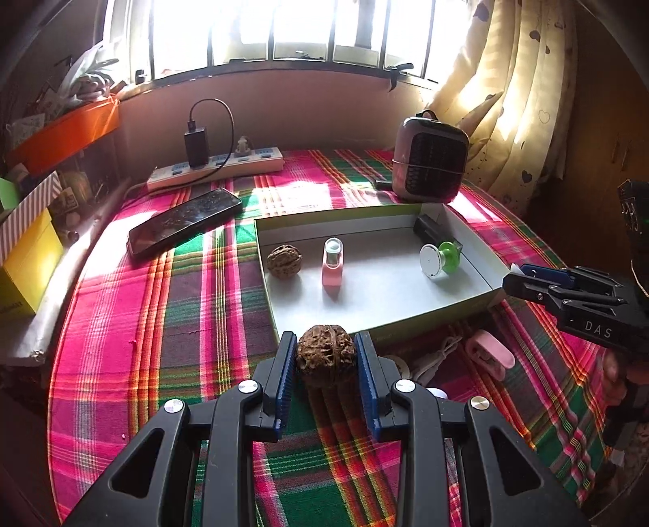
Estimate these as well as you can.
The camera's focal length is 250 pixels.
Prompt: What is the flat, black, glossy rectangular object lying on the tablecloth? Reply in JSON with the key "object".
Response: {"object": "smartphone"}

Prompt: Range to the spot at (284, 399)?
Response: 7.8 cm

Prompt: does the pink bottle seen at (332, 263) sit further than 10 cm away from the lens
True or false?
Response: true

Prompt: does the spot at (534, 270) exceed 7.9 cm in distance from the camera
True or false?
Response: true

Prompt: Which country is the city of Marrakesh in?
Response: Morocco

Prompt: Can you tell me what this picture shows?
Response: A gripper holds a walnut above a table with a colourful plaid cloth, where a shallow open box holds a few small items, with a phone and a power strip nearby and a bright window behind.

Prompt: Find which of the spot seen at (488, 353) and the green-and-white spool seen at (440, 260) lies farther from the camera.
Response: the green-and-white spool

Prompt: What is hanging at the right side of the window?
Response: A patterned curtain

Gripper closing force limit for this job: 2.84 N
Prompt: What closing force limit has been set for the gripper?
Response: The gripper's closing force limit is 2.84 N.

